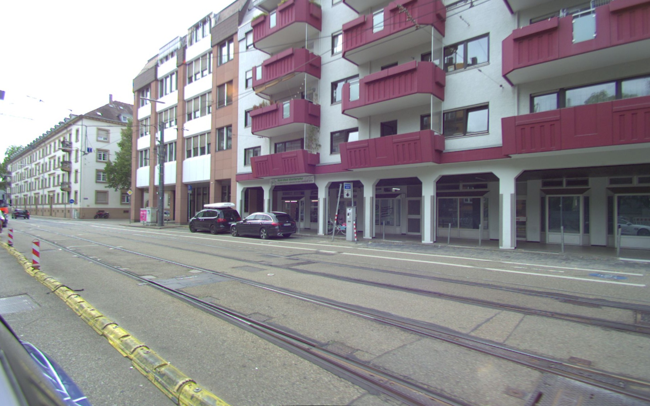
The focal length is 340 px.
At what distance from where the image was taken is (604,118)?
10.1 meters

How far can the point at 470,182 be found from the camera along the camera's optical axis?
58.1ft

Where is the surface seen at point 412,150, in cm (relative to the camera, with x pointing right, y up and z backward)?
(391, 210, -1420)

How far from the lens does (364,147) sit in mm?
15749

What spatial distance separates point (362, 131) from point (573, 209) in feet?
32.8

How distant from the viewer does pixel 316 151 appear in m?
19.5

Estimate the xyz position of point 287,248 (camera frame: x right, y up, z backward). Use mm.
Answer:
(-1293, -1833, -13695)

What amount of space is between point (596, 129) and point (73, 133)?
65.2 m

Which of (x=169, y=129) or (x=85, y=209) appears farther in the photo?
(x=85, y=209)

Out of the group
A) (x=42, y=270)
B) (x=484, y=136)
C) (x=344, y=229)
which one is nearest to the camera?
(x=42, y=270)

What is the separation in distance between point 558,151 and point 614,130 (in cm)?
197

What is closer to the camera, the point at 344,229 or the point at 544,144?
the point at 544,144

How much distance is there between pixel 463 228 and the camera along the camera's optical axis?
57.9ft

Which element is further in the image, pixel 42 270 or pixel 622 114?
pixel 622 114

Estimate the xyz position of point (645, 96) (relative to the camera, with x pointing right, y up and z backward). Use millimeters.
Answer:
(9097, 2859, -9441)

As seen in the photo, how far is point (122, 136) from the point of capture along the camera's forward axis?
51205mm

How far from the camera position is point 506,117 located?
1175cm

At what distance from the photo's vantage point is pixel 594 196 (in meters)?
14.4

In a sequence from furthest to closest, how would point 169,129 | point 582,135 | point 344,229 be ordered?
point 169,129 > point 344,229 > point 582,135

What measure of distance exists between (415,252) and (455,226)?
6466mm

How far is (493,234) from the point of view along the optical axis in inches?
667

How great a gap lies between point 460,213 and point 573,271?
944 cm

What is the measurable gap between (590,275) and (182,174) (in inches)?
1173
